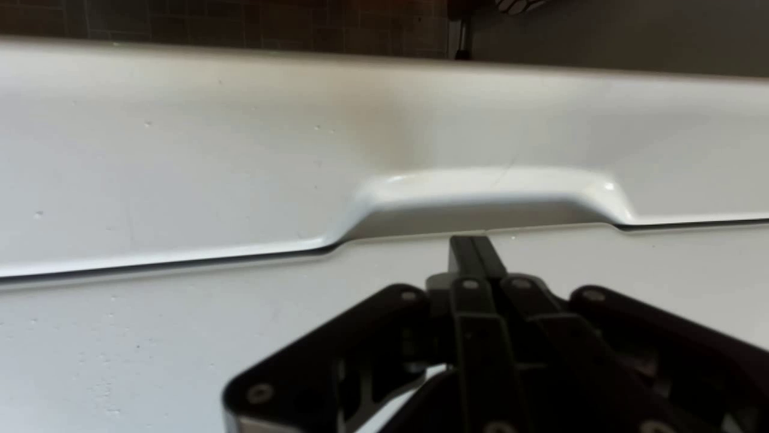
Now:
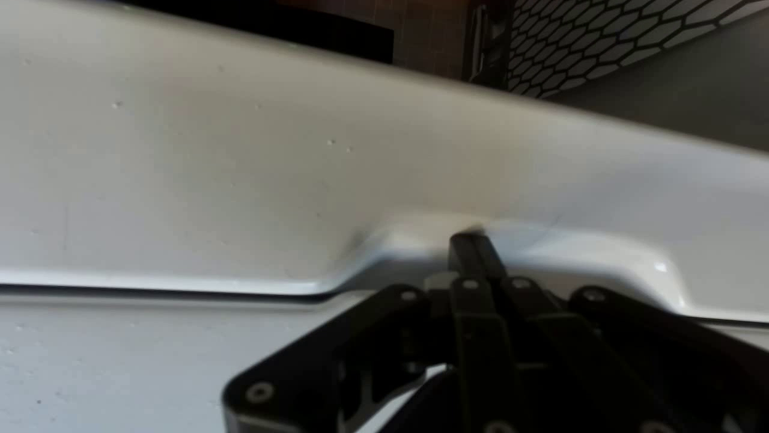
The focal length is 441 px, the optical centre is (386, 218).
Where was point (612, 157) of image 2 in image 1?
[558, 101]
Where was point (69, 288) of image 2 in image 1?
[140, 266]
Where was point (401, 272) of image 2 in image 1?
[389, 220]
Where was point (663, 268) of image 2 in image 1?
[611, 187]
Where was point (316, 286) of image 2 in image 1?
[322, 241]
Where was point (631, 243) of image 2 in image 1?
[580, 172]
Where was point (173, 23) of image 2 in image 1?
[176, 51]
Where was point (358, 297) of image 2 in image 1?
[356, 245]
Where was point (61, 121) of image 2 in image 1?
[108, 144]
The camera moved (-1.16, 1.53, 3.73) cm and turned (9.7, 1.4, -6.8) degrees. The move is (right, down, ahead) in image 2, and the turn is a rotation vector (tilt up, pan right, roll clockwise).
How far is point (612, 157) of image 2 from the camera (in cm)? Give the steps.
Match in image 1: (558, 101)
Lens distortion: small
Corrected for the turn = (558, 101) rotated by (-9.7, -1.4, 6.8) degrees = (549, 198)
Disparity in x = 549 − 612 = -63 px
Pixels from centre = 549 − 386 = 163 px
Depth = (focal length × move right − pixels from centre × move ahead) / disparity = (441 × (-1.16) − 163 × 3.73) / (-63) = (-511.56 − 607.99) / (-63) = -1119.55 / (-63) = 17.8 cm
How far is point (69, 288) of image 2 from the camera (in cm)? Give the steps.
Match in image 1: (140, 266)
Lens distortion: small
Corrected for the turn = (140, 266) rotated by (-9.7, -1.4, 6.8) degrees = (110, 313)
Disparity in x = 110 − 69 = 41 px
Pixels from centre = 110 − 386 = -276 px
Depth = (focal length × move right − pixels from centre × move ahead) / disparity = (441 × (-1.16) − (-276) × 3.73) / 41 = (-511.56 − (-1029.48)) / 41 = 517.92 / 41 = 12.6 cm
